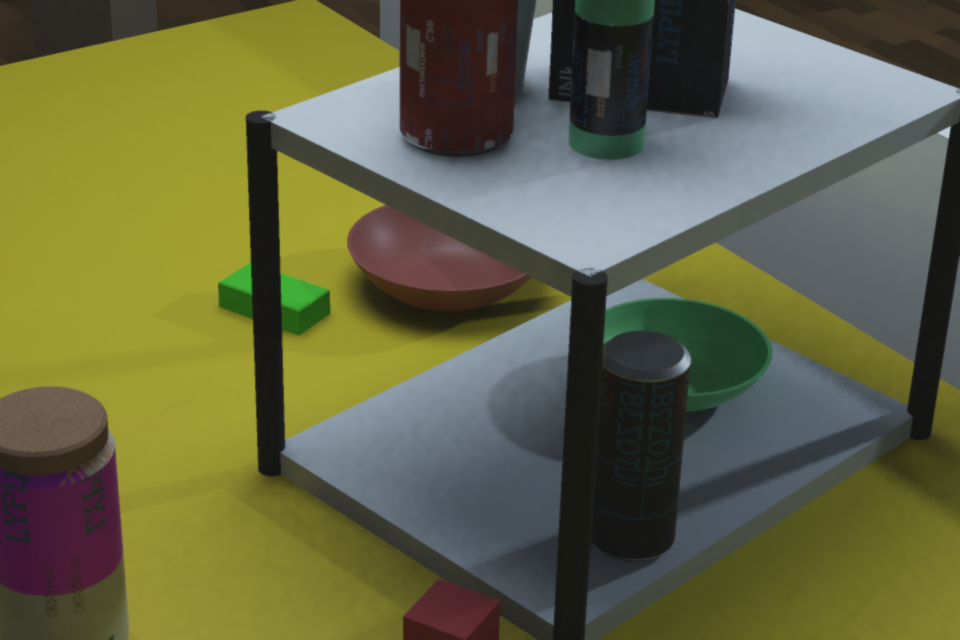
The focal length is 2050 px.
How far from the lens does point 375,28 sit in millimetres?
3803

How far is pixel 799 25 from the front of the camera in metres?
3.868

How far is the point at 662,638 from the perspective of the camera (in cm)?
119.2

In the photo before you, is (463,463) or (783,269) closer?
(463,463)

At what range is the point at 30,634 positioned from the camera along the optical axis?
1.127 m

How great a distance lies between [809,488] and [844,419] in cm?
8.1

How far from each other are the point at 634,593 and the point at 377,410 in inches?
9.81

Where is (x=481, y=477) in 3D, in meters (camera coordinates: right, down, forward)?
(0.001, 0.100, 1.300)

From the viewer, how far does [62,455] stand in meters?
1.075

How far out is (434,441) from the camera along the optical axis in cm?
133.4

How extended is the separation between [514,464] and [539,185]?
0.243 metres

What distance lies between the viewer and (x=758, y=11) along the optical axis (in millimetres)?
3925

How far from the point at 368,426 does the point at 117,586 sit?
256 millimetres

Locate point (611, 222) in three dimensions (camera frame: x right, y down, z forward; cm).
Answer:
(7.1, -5.2, 110.1)

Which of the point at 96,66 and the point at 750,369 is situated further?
the point at 96,66

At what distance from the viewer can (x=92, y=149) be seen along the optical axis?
5.706 feet

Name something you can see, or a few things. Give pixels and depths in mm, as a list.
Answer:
- block [295, 299]: 1481 mm
